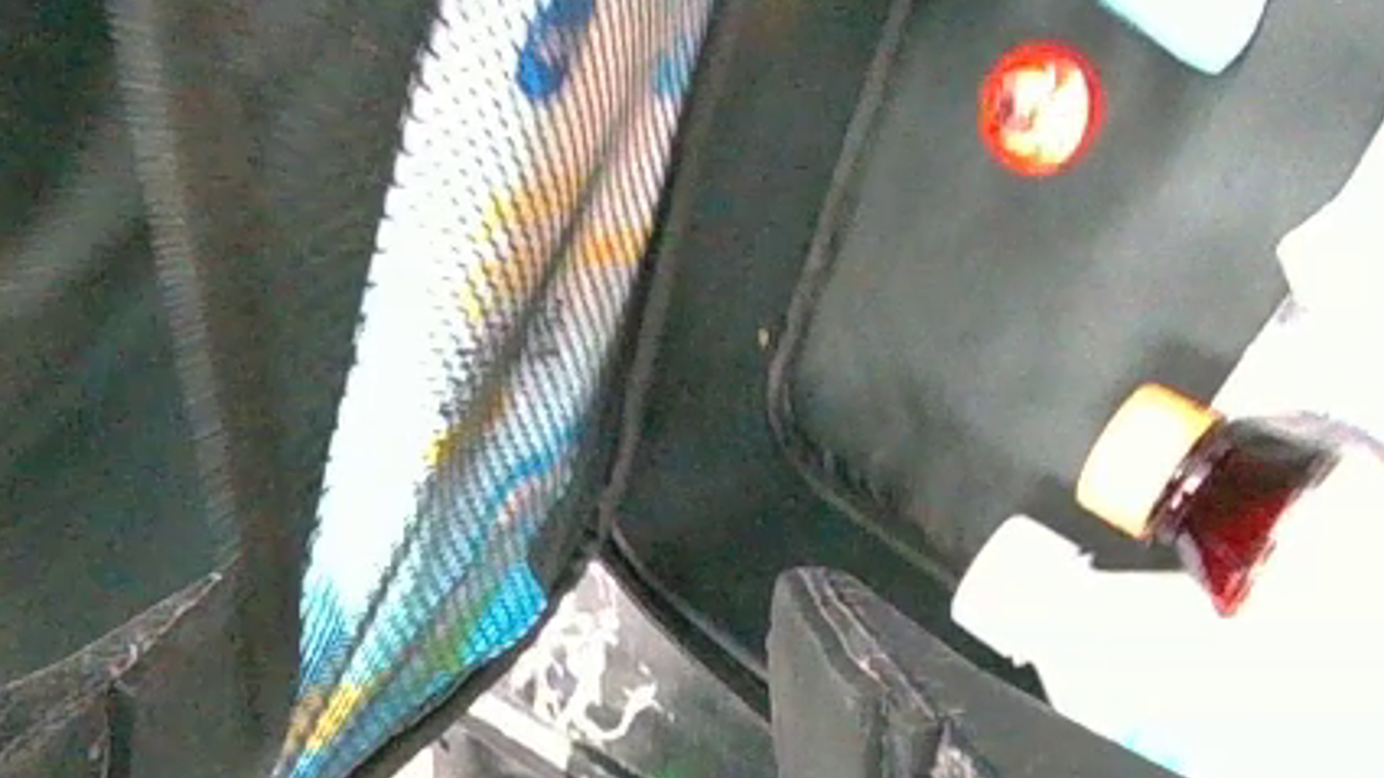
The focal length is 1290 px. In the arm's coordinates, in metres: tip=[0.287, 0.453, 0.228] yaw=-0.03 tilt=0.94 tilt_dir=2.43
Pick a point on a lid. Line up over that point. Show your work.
Lid: at (1160, 421)
Going straight down, the gripper lands at: (1180, 318)
Error right in the image ~ 0.010 m
Error up in the image ~ -0.015 m
Image right, in the arm's axes = (cos(yaw), sin(yaw)) = (cos(-0.03), sin(-0.03)) = (1.000, -0.030)
Image up, in the arm's axes = (-sin(yaw), cos(yaw)) = (0.030, 1.000)
Move = error right * image right + error up * image up = 0.010 * (1.000, -0.030) + (-0.015) * (0.030, 1.000) = (0.010, -0.015) m
New position = tip + move = (0.287, 0.453) + (0.010, -0.015) = (0.297, 0.438) m
Length of the move = sqrt(0.010**2 + (-0.015)**2) = 0.018 m
Lined up before the move (within 0.02 m)? 0.018 < 0.02, so yes
